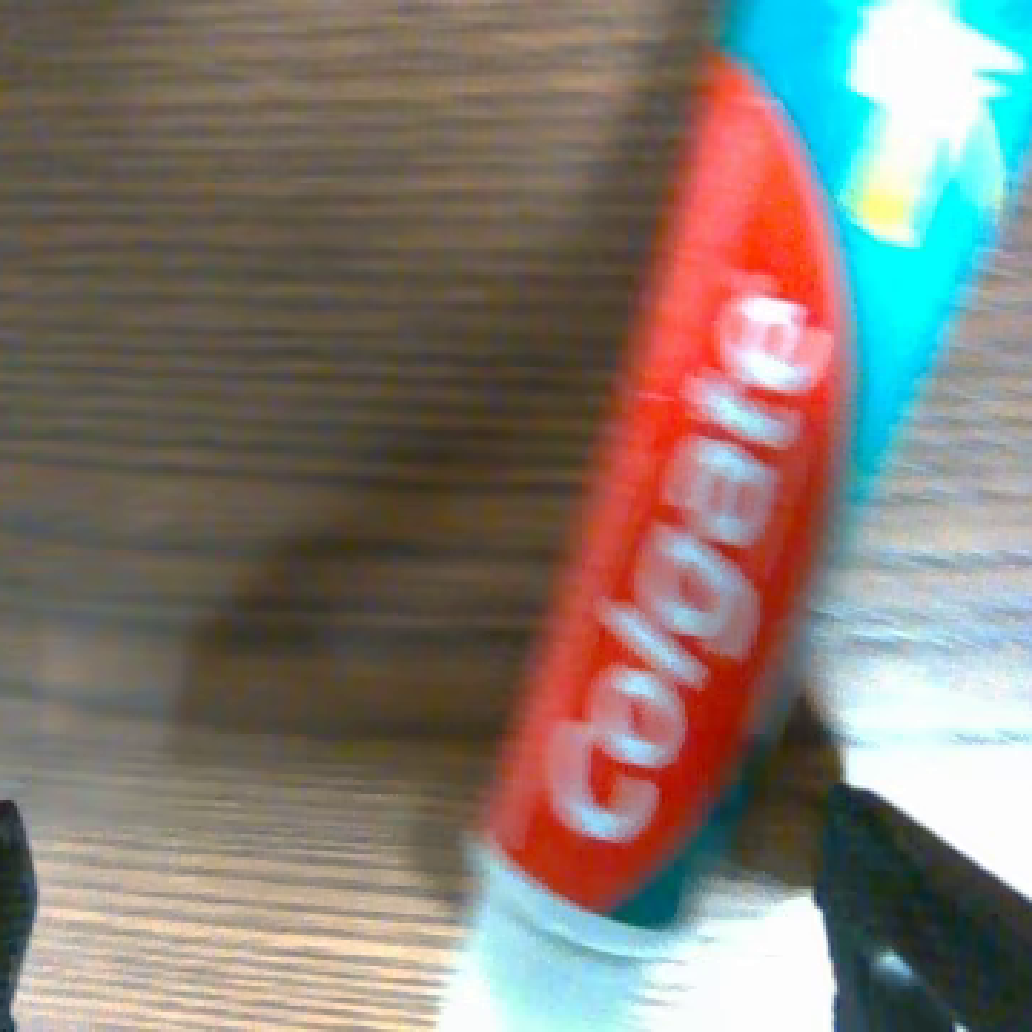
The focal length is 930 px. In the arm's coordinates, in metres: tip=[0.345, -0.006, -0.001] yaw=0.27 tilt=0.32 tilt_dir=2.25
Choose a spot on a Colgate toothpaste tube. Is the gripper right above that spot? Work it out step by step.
Colgate toothpaste tube: pixel (872, 98)
Spot straight below the gripper: (400, 810)
Error right in the image ≈ 0.038 m
Error up in the image ≈ 0.069 m
Image right, in the arm's axes = (cos(yaw), sin(yaw)) = (cos(0.27), sin(0.27)) = (0.964, 0.267)
Image up, in the arm's axes = (-sin(yaw), cos(yaw)) = (-0.267, 0.964)
Move = error right · image right + error up · image up = 0.038 · (0.964, 0.267) + 0.069 · (-0.267, 0.964) = (0.018, 0.077) m
New position = tip + move = (0.345, -0.006) + (0.018, 0.077) = (0.363, 0.071) m
Distance to move = √(0.018² + 0.077²) = 0.079 m
Lined up (within 0.02 m)? 0.079 ≥ 0.02, so no
